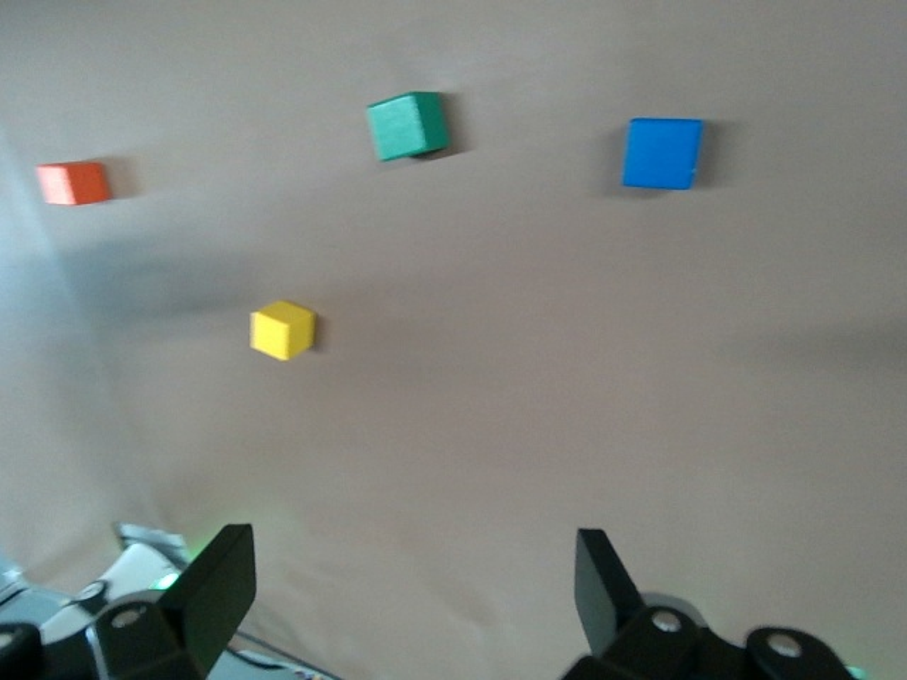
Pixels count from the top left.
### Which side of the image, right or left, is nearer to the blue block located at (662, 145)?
right

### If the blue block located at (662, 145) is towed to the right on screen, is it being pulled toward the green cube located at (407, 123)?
no

